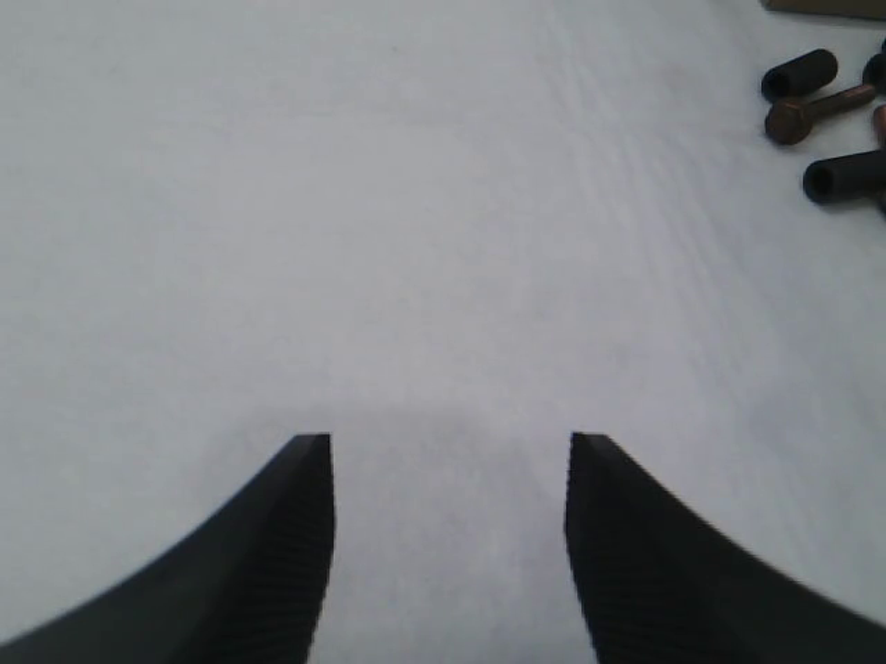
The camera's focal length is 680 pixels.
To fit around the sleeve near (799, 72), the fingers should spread 1.7 cm.
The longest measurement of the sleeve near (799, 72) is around 3.8 cm.
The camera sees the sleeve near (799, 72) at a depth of 31.6 cm.
